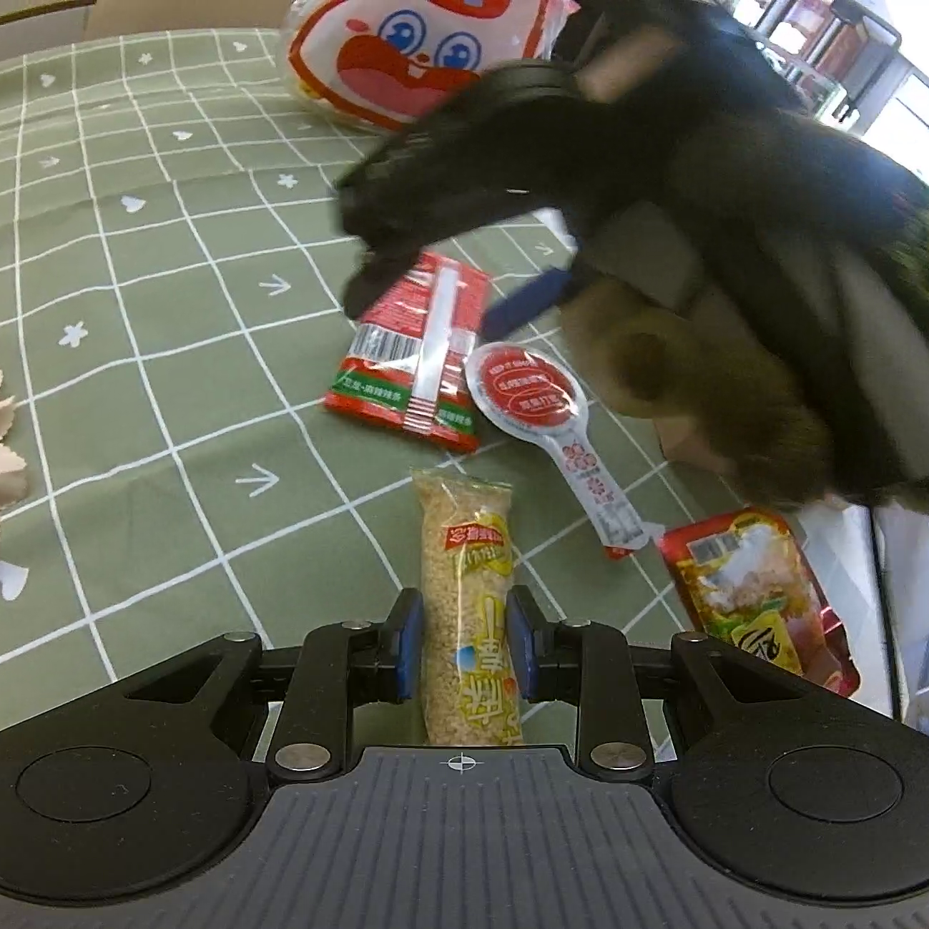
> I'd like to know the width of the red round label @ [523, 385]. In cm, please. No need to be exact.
about 5 centimeters
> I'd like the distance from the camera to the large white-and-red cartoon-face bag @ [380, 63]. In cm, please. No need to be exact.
about 31 centimeters
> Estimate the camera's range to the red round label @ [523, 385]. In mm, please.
about 240 millimeters
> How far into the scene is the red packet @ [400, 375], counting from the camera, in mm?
about 224 millimeters
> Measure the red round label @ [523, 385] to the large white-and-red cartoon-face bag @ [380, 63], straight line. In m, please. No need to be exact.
about 0.30 meters
